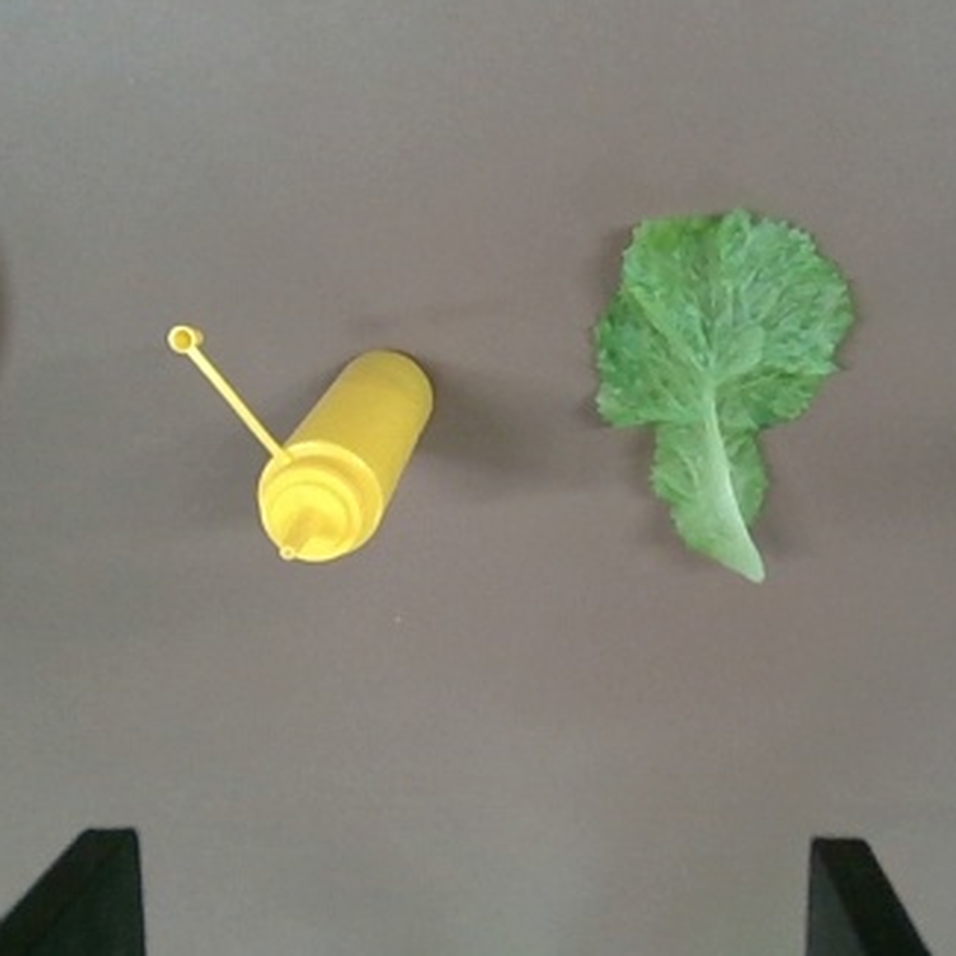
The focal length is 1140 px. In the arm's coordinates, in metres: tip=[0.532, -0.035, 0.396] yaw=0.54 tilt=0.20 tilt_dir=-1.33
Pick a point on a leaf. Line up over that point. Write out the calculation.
Leaf: pixel (725, 325)
Going straight down, the gripper lands at: (579, 318)
Error right in the picture: about 0.067 m
Error up in the picture: about 0.001 m
Picture right, in the arm's axes = (cos(yaw), sin(yaw)) = (cos(0.54), sin(0.54)) = (0.858, 0.514)
Picture up, in the arm's axes = (-sin(yaw), cos(yaw)) = (-0.514, 0.858)
Move = error right * picture right + error up * picture up = 0.067 * (0.858, 0.514) + 0.001 * (-0.514, 0.858) = (0.057, 0.035) m
New position = tip + move = (0.532, -0.035) + (0.057, 0.035) = (0.589, 0.000) m
Length of the move = sqrt(0.057^2 + 0.035^2) = 0.067 m
Already lined up (within 0.02 m)? 0.067 >= 0.02, so no
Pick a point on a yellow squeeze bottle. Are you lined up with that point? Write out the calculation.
Yellow squeeze bottle: pixel (327, 486)
Going straight down, the gripper lands at: (579, 318)
Error right in the picture: about -0.087 m
Error up in the picture: about -0.032 m
Picture right, in the arm's axes = (cos(yaw), sin(yaw)) = (cos(0.54), sin(0.54)) = (0.858, 0.514)
Picture up, in the arm's axes = (-sin(yaw), cos(yaw)) = (-0.514, 0.858)
Move = error right * picture right + error up * picture up = -0.087 * (0.858, 0.514) + (-0.032) * (-0.514, 0.858) = (-0.058, -0.072) m
New position = tip + move = (0.532, -0.035) + (-0.058, -0.072) = (0.474, -0.107) m
Length of the move = sqrt((-0.058)^2 + (-0.072)^2) = 0.092 m
Lined up (within 0.02 m)? 0.092 >= 0.02, so no
